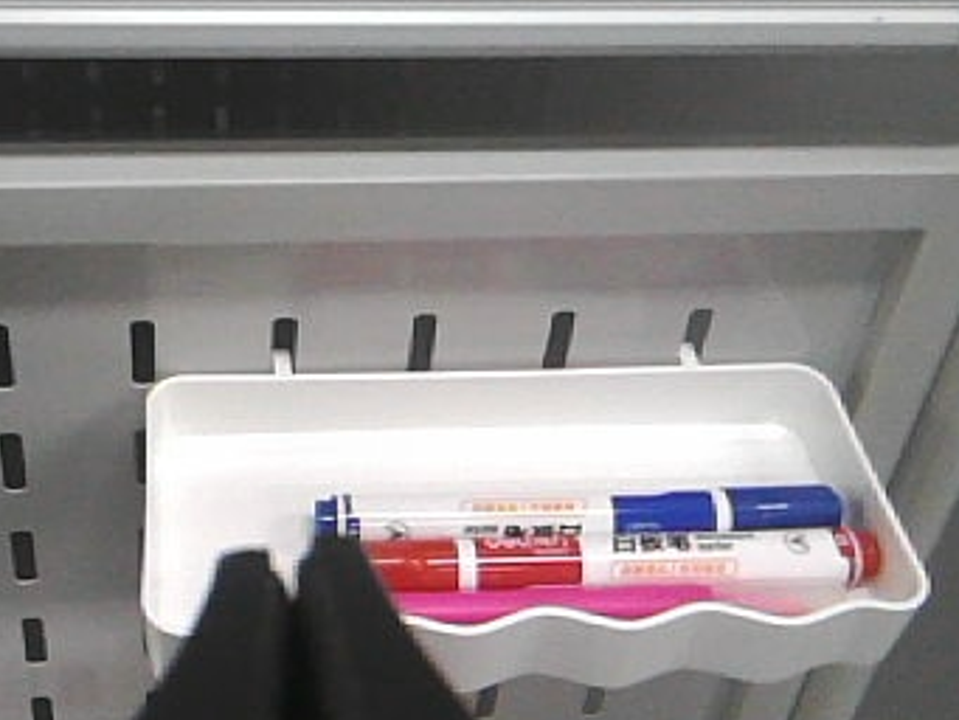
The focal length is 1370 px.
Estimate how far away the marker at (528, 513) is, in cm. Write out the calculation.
Physical size ~ 14.5 cm
Endpoints: (316, 518), (844, 508)
Size in the image = sqrt((844 - 316)**2 + (518 - 508)**2) = 528 px
Depth = focal length * physical size / size in the image = 1370 * 14.5 / 528 = 37.6 cm
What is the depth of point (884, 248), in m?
0.388
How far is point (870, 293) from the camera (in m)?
0.399
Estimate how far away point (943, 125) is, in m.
0.372
